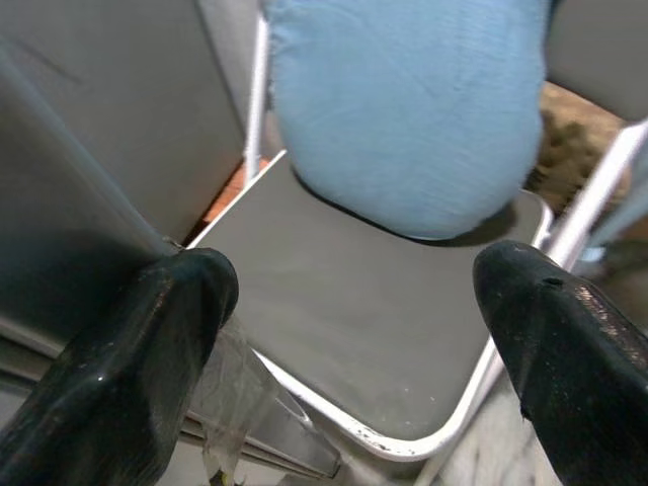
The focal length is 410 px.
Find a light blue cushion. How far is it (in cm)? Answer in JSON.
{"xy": [406, 98], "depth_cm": 37.7}
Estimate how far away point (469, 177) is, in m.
0.39
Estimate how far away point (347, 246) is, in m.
0.52
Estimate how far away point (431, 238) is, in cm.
46.6
